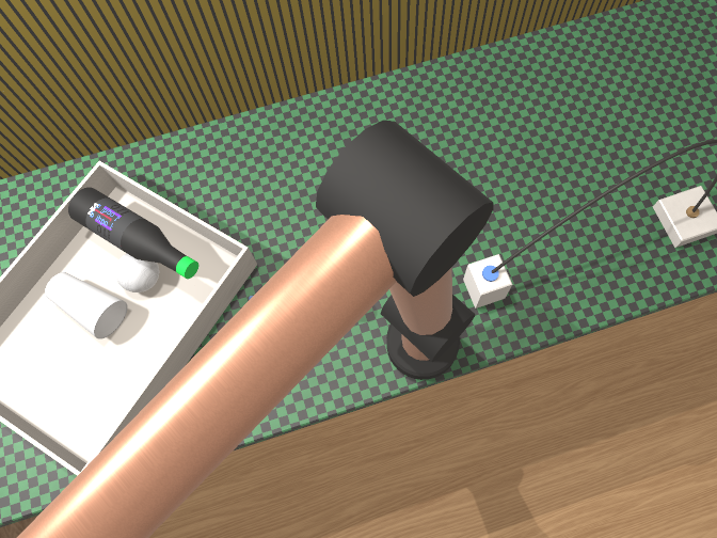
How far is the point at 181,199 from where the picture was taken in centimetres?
113.7

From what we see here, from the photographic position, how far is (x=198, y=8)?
49.46 inches

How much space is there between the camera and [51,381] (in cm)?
103.4

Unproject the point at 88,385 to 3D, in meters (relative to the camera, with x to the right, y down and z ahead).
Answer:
(-0.421, 0.182, 1.029)

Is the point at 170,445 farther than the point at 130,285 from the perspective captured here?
No

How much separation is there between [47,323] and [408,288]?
82.8 cm

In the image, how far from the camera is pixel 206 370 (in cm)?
43.5

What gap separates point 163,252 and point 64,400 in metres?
0.283

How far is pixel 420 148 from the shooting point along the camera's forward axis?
0.446m

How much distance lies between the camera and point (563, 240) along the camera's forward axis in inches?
42.33

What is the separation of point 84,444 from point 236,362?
2.260 feet

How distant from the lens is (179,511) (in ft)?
5.247

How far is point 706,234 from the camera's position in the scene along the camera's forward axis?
1045 mm

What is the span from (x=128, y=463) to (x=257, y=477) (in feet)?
4.108

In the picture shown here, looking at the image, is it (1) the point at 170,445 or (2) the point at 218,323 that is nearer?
(1) the point at 170,445

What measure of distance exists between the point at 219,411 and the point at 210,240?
0.706 metres

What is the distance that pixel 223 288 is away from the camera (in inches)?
39.94

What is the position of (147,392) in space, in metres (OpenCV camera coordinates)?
(-0.308, 0.180, 0.962)

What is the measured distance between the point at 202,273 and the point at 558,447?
1.019 m

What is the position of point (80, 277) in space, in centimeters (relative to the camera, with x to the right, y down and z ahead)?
(-46.0, 1.3, 109.3)
